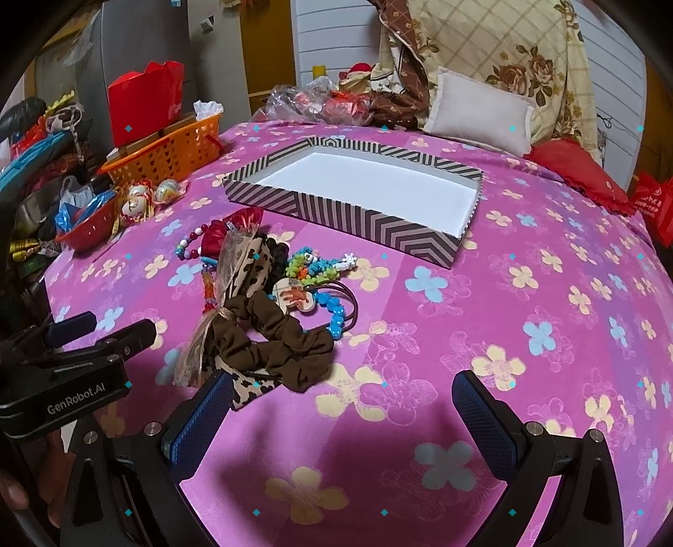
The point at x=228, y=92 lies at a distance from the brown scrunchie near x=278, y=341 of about 67.1 inches.
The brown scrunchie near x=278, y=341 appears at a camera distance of 6.4 inches.
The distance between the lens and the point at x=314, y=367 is 6.1 inches.
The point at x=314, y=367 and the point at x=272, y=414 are 1.7 inches apart.
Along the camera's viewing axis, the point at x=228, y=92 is 43.1 inches out.
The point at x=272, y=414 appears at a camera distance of 5.9 inches.
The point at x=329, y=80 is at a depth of 31.3 inches.
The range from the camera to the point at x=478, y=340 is 7.0 inches.
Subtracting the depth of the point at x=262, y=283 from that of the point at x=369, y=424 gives -1.9 inches.
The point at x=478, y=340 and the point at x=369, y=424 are 4.1 inches apart.
